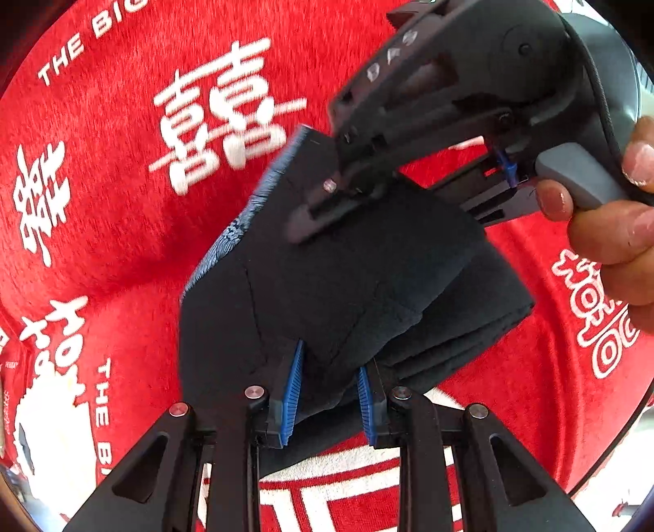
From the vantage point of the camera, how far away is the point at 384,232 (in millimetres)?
112

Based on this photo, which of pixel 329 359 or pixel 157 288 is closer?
pixel 329 359

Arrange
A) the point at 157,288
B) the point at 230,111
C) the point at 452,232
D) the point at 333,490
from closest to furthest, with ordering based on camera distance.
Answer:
the point at 452,232, the point at 333,490, the point at 230,111, the point at 157,288

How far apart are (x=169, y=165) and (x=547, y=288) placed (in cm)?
44.9

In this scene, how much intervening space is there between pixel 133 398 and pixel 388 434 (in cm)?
31.2

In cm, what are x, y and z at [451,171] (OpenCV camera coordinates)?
(17.1, -15.1, 30.5)

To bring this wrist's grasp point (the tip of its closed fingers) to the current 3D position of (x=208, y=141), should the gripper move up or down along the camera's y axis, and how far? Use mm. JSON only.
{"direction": "up", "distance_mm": 184}

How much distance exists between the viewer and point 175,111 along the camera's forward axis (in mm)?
193

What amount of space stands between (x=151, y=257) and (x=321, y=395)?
308 mm

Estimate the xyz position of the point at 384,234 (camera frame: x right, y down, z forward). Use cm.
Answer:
(2.5, -2.0, 11.2)

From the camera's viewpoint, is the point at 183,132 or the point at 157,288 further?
the point at 157,288

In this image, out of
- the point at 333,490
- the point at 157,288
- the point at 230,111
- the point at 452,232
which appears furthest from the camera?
the point at 157,288

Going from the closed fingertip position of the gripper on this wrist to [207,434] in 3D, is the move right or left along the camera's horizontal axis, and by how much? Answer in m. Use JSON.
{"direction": "left", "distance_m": 0.039}

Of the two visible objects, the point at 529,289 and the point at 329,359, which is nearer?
the point at 329,359

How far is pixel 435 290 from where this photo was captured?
0.101 metres

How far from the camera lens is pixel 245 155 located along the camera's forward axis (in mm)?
246

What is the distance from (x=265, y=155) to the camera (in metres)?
0.252

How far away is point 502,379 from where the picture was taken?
0.171 metres

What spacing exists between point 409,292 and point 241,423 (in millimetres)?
79

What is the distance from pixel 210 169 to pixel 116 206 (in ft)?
0.465

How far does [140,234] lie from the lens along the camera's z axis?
261 millimetres

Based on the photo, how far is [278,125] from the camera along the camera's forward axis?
232 millimetres

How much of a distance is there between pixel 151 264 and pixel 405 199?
34.0 cm

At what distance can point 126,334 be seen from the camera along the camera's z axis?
266mm

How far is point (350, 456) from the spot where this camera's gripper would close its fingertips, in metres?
0.116

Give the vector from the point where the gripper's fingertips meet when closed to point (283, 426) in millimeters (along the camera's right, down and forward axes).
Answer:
(-14, 11, -62)

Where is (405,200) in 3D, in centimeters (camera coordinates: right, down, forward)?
(3.5, -3.6, 11.0)
